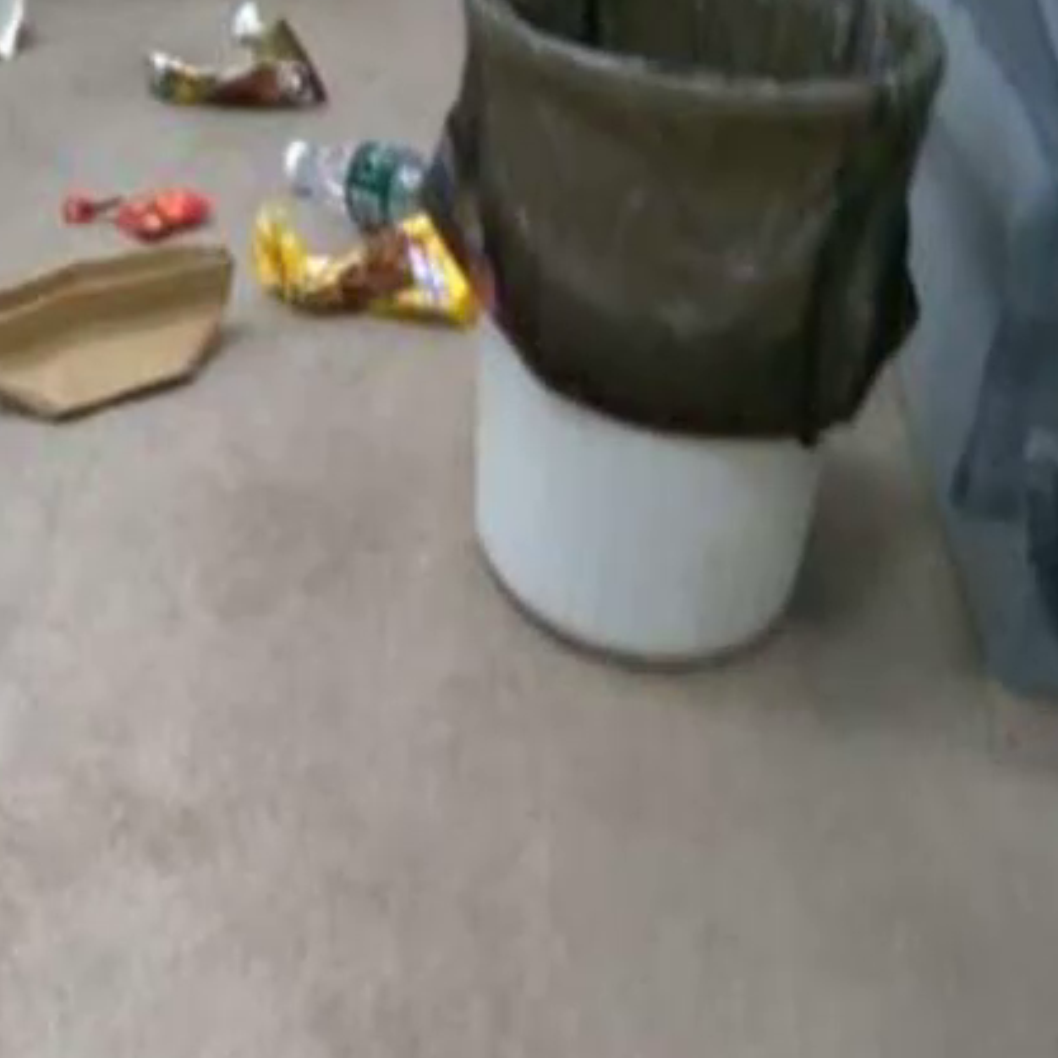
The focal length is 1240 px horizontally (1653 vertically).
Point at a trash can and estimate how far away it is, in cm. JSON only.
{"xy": [671, 186], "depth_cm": 57.2}
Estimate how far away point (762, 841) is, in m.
0.593
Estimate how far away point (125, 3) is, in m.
1.518
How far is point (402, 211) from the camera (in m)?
1.036
